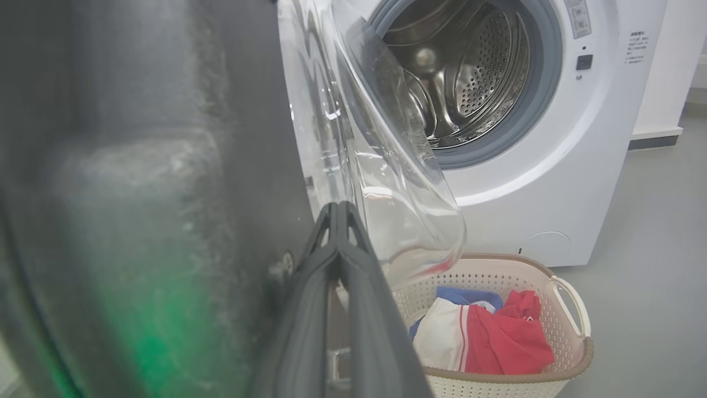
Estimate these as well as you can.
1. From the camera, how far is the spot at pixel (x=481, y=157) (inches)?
20.7 inches.
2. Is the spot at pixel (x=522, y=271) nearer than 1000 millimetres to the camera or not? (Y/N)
Y.
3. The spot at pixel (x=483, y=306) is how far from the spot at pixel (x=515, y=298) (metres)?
0.068 metres.
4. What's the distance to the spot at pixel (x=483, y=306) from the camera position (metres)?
0.540 metres.
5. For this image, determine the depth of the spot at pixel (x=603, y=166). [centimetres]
48.2 centimetres.
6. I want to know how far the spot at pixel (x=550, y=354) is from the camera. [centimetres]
42.1 centimetres.
